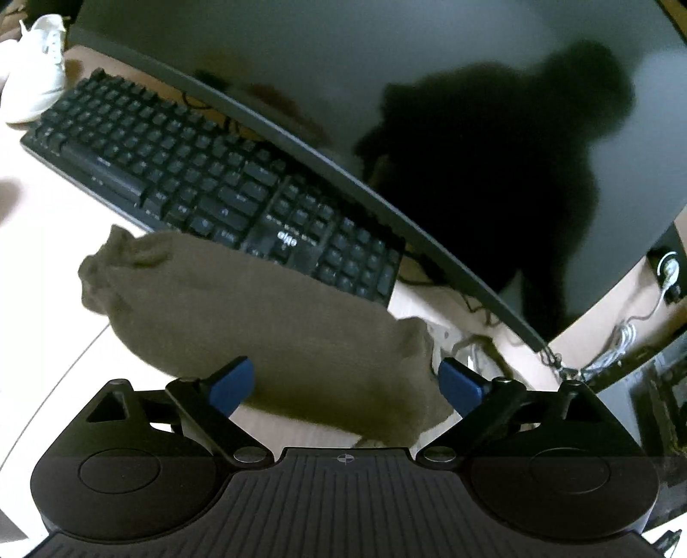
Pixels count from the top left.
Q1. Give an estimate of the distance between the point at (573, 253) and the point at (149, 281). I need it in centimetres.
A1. ~34.7 cm

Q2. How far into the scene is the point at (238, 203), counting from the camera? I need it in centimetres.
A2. It's 24.5 cm away.

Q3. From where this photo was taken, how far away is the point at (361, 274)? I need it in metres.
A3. It's about 0.284 m away.

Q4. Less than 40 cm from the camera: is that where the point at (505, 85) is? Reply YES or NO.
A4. YES

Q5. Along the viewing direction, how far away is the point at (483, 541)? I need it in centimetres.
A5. About 3.6 cm from the camera.

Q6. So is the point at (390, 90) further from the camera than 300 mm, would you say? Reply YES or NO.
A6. NO

